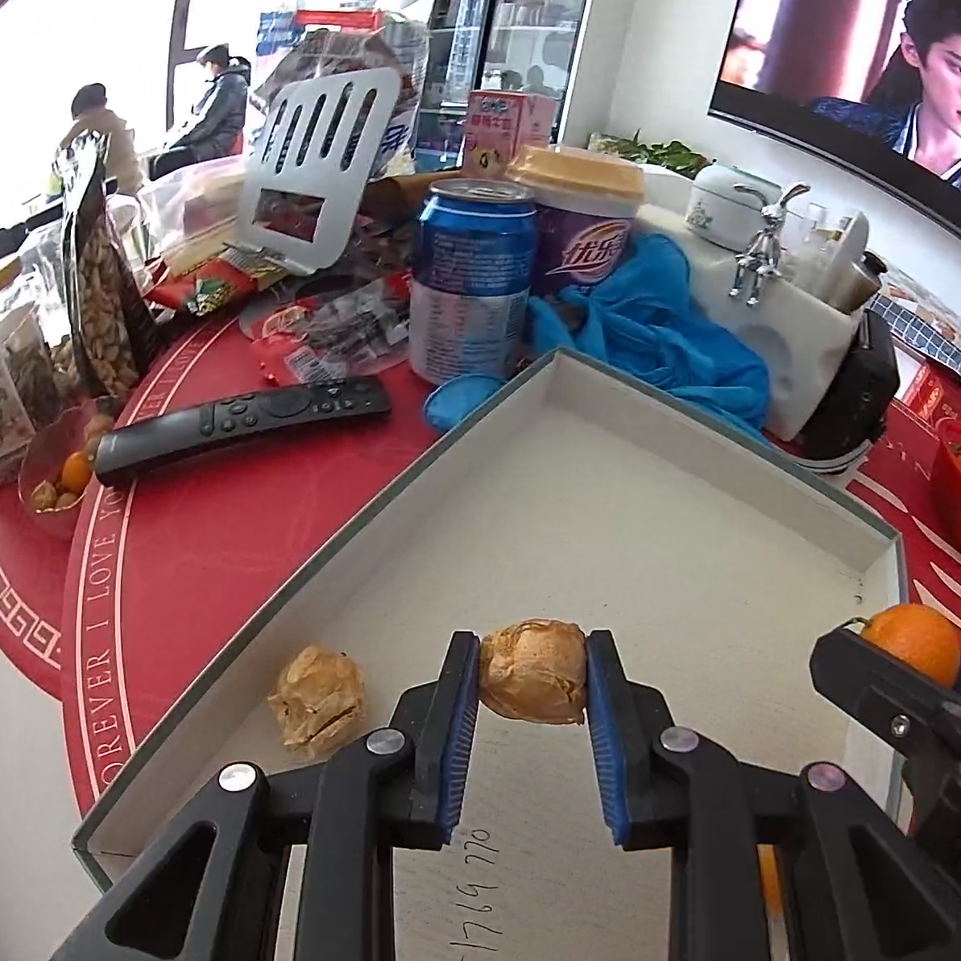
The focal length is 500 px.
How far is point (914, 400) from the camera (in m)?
1.102
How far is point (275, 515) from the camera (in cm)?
19.4
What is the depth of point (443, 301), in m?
0.224
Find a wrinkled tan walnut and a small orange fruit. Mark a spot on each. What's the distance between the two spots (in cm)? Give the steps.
Wrinkled tan walnut: at (530, 662), depth ≈ 10.5 cm
Small orange fruit: at (914, 633), depth ≈ 9.7 cm
Difference across the image ≈ 9.9 cm
Depth difference = 10.5 - 9.7 = 0.8 cm
Straight-line distance = sqrt(difference across the image^2 + depth difference^2) = sqrt(9.9^2 + 0.8^2) = 9.9 cm
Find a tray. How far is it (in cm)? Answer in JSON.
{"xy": [588, 499], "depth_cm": 22.2}
